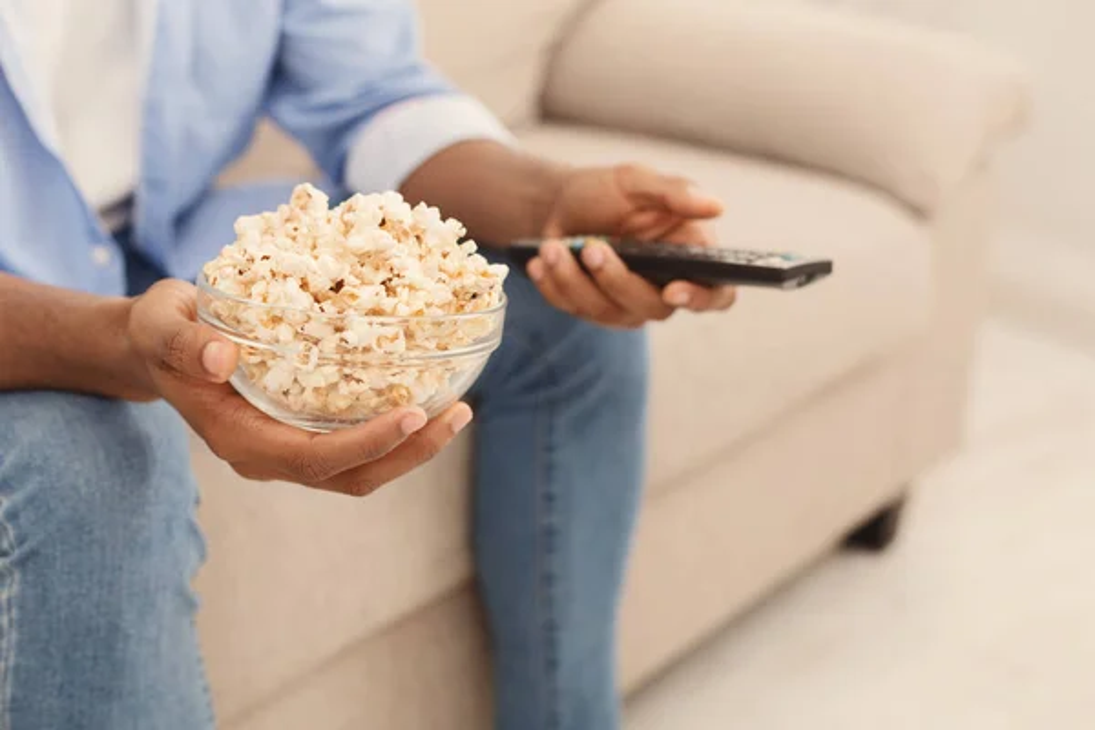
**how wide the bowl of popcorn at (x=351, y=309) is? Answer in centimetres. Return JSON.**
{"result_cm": 14.5}

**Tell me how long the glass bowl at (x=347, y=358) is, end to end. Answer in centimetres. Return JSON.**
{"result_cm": 13.8}

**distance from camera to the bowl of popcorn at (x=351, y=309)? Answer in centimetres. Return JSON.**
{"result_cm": 96.1}

